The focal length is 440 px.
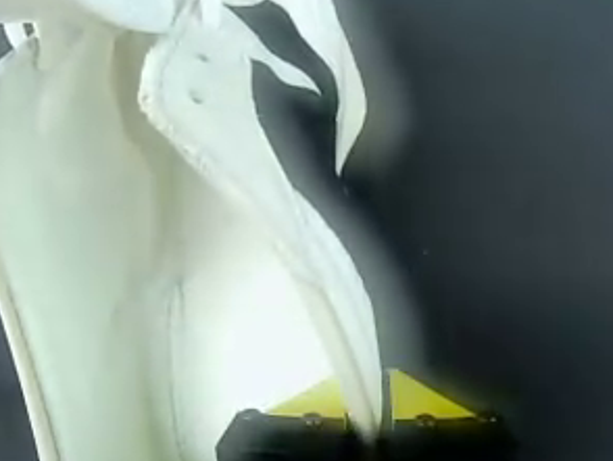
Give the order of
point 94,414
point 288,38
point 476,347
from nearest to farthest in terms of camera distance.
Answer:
1. point 94,414
2. point 476,347
3. point 288,38

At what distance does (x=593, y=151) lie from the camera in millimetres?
201

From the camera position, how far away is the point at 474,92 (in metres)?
0.220

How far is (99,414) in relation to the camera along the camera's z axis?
0.168m

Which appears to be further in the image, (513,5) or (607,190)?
(513,5)

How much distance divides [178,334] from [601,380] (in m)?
0.205

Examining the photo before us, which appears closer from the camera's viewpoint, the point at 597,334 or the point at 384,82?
the point at 597,334

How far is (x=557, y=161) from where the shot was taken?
0.671 feet

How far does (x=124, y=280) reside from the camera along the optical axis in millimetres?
176

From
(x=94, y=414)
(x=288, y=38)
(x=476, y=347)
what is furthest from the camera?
(x=288, y=38)

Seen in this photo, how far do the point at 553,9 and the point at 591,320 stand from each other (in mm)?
193

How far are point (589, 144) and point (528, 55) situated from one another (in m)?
0.064

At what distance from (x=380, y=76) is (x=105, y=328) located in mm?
190

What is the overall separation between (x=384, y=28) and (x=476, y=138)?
0.087 metres

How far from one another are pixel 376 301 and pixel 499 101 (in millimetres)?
127

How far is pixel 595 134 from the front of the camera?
0.665 feet

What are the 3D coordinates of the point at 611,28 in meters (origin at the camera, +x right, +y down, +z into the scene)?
(0.193, -0.132, 0.212)

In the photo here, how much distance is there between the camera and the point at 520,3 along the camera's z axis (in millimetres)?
226

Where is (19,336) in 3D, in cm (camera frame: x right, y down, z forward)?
(-12.5, 4.6, 15.7)

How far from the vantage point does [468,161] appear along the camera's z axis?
21.4 cm

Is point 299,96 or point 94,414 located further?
point 299,96

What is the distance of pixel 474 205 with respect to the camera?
20.9 centimetres

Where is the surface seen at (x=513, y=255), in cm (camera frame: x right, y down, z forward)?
(10.2, 1.3, 20.0)
